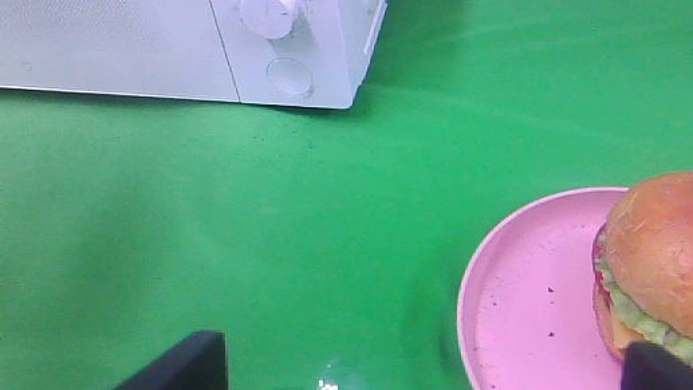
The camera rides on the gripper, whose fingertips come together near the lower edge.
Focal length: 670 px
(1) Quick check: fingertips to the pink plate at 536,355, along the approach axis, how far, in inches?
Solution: 10.0 in
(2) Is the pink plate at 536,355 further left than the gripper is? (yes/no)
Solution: no
